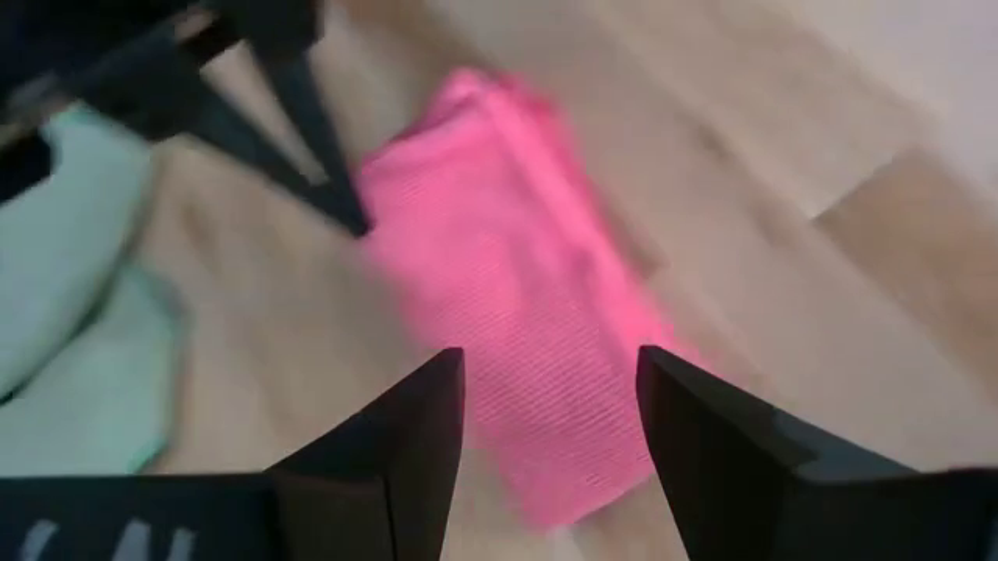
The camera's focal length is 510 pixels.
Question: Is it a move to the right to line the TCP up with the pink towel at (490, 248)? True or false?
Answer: false

